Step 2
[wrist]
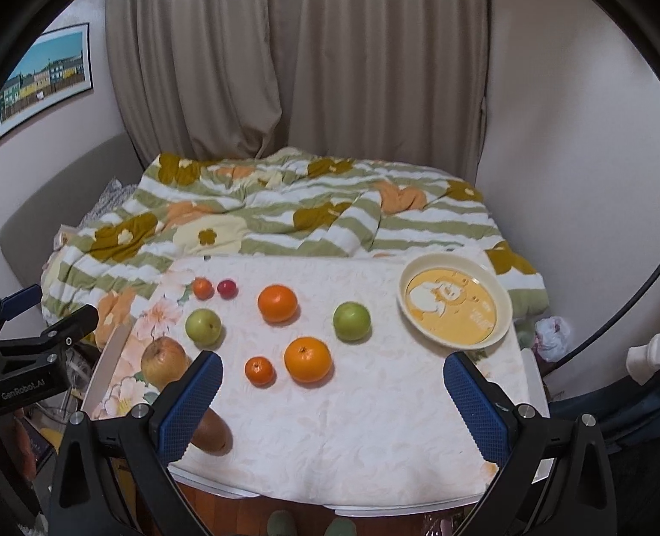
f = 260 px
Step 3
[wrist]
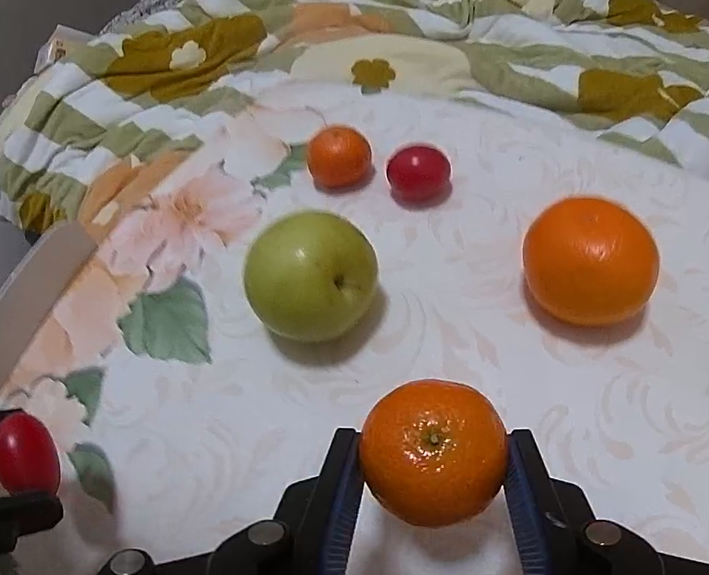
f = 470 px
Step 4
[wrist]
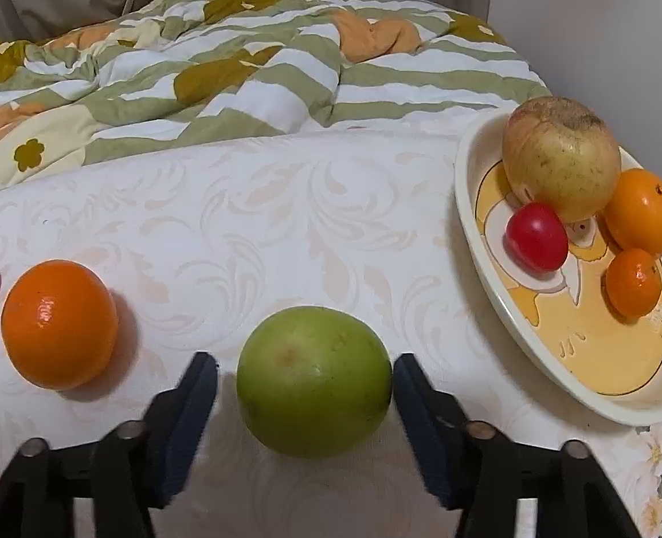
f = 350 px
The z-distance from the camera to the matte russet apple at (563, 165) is 0.13 metres.
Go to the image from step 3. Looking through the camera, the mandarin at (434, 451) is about 0.10 metres away.
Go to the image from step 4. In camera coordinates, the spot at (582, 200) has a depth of 0.14 metres.
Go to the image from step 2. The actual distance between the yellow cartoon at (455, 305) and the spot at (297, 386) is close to 0.28 metres.
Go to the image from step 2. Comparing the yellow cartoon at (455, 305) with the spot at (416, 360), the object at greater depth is the yellow cartoon at (455, 305).
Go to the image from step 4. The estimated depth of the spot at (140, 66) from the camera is 0.55 metres.
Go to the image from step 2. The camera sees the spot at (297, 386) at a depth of 0.31 metres.
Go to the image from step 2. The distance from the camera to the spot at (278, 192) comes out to 1.06 metres.
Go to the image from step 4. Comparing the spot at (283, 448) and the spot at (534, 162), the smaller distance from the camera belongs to the spot at (283, 448).
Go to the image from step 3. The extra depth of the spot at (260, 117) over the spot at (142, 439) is 0.14 metres.
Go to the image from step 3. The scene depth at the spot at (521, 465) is 0.09 metres.
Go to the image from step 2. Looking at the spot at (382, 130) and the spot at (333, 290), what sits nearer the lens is the spot at (333, 290).
